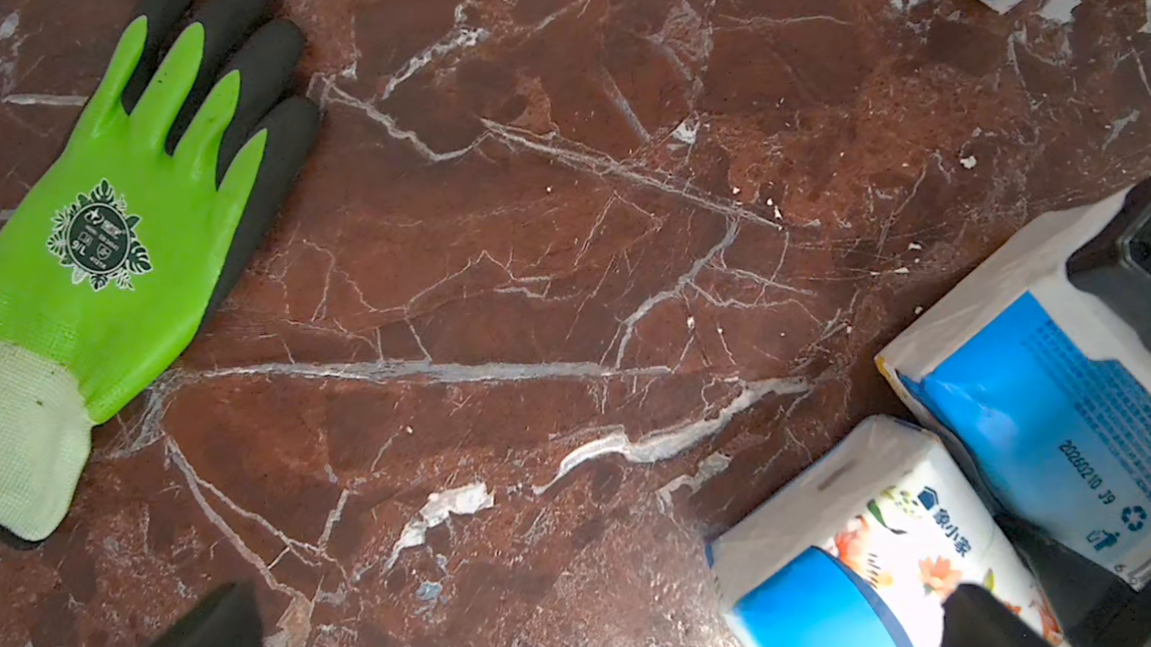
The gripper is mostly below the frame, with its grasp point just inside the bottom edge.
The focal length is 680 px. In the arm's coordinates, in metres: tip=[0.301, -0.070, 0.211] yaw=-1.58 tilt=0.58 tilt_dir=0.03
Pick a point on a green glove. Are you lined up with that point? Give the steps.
Green glove: at (116, 260)
Where the gripper would land: (619, 416)
Error right in the image ≈ -0.217 m
Error up in the image ≈ 0.065 m
Image right, in the arm's axes = (cos(yaw), sin(yaw)) = (cos(-1.58), sin(-1.58)) = (-0.009, -1.000)
Image up, in the arm's axes = (-sin(yaw), cos(yaw)) = (1.000, -0.009)
Move = error right × image right + error up × image up = -0.217 × (-0.009, -1.000) + 0.065 × (1.000, -0.009) = (0.067, 0.216) m
Goal = tip + move = (0.301, -0.070) + (0.067, 0.216) = (0.368, 0.146) m
Distance to move = √(0.067² + 0.216²) = 0.226 m
Lined up (within 0.02 m)? 0.226 ≥ 0.02, so no
